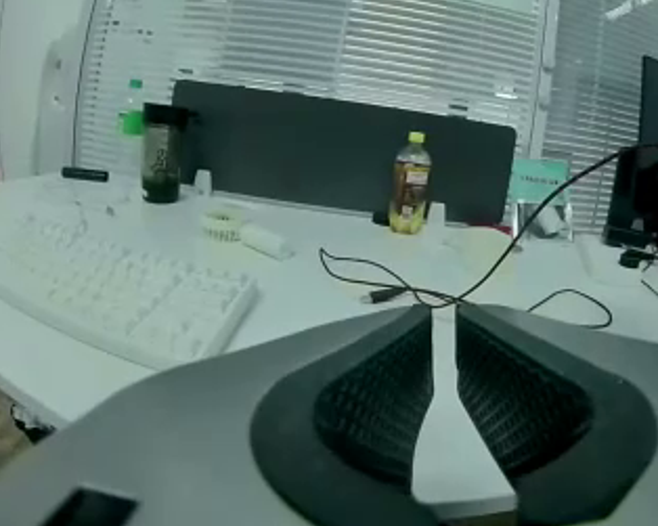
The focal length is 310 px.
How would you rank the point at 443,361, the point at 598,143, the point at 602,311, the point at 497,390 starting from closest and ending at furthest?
the point at 497,390, the point at 443,361, the point at 602,311, the point at 598,143

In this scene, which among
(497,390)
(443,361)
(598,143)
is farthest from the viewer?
(598,143)

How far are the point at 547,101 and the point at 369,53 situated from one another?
0.450m

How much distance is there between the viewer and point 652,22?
0.385m

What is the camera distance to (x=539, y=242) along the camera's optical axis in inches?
23.26

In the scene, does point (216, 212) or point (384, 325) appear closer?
point (384, 325)

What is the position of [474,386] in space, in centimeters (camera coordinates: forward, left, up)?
(10.5, -4.7, -4.5)

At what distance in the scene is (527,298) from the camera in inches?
15.30

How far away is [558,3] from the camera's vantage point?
44.0 cm

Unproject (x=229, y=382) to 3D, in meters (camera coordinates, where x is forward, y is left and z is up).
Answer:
(0.080, 0.024, -0.028)

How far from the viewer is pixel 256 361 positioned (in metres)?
0.089

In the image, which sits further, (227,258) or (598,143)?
(598,143)

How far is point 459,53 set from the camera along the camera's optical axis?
0.573 metres

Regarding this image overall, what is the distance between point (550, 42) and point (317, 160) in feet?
2.052

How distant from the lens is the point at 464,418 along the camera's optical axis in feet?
0.774

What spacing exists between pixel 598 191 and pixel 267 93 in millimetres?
863

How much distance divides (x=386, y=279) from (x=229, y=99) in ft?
1.718

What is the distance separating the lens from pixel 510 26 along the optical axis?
0.516 m

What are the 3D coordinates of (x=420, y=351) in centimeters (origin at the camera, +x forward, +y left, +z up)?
(10.6, -2.9, -3.0)

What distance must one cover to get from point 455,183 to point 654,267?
1.518ft

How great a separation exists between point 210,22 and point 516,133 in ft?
2.653

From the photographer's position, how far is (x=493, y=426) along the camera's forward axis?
94 mm
